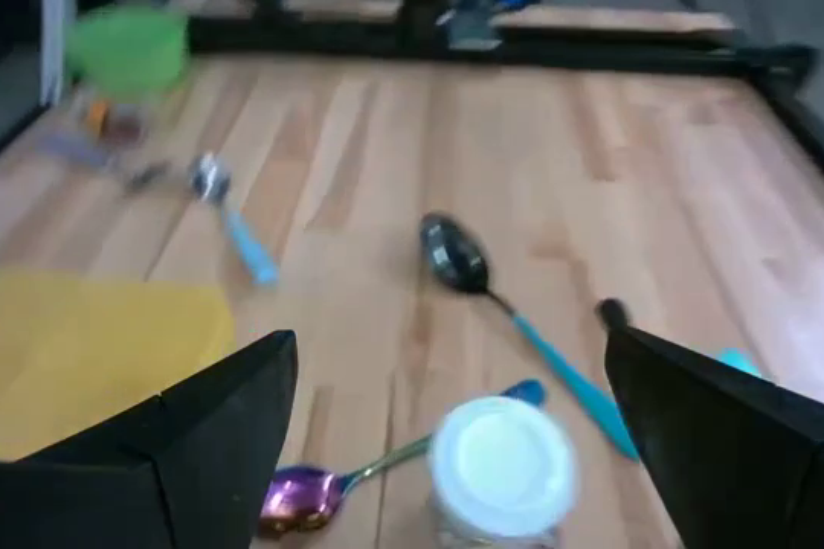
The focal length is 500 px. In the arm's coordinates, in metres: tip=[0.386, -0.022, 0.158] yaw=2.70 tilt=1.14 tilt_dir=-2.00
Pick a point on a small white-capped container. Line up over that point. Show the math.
Small white-capped container: pixel (502, 455)
Where the gripper would land: (456, 469)
Gap right in the picture ~ 0.014 m
Gap up in the picture ~ 0.005 m
Picture right, in the arm's axes = (cos(yaw), sin(yaw)) = (cos(2.70), sin(2.70)) = (-0.904, 0.427)
Picture up, in the arm's axes = (-sin(yaw), cos(yaw)) = (-0.427, -0.904)
Move = gap right * picture right + gap up * picture up = 0.014 * (-0.904, 0.427) + 0.005 * (-0.427, -0.904) = (-0.015, 0.001) m
New position = tip + move = (0.386, -0.022) + (-0.015, 0.001) = (0.371, -0.021) m
Distance to move = sqrt((-0.015)**2 + 0.001**2) = 0.015 m
Lined up to begin with (within 0.02 m)? 0.015 < 0.02, so yes
